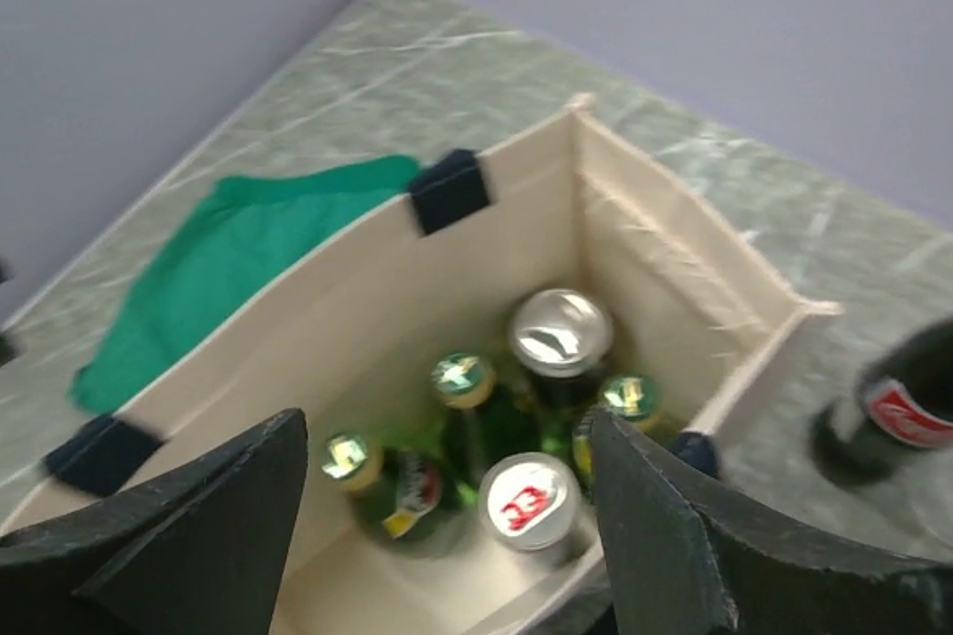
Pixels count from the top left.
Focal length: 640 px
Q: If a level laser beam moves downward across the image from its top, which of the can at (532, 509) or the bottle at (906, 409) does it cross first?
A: the bottle
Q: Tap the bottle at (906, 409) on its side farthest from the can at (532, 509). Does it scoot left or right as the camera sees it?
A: left
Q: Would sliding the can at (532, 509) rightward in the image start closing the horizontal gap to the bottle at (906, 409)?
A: yes
